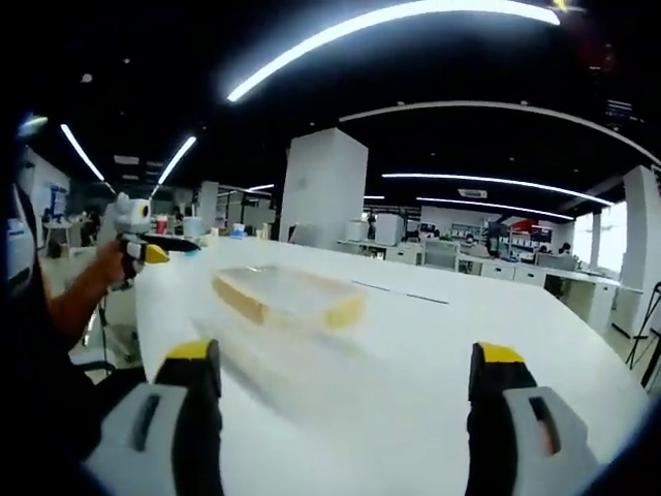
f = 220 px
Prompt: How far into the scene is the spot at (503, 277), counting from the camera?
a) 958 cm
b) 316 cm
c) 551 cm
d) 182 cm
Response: d

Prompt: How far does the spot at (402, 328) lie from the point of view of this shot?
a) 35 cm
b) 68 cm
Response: a

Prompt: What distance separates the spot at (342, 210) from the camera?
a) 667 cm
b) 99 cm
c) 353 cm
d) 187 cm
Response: c

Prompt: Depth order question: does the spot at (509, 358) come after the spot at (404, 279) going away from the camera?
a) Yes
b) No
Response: b

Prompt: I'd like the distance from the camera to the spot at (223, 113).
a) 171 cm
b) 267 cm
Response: b

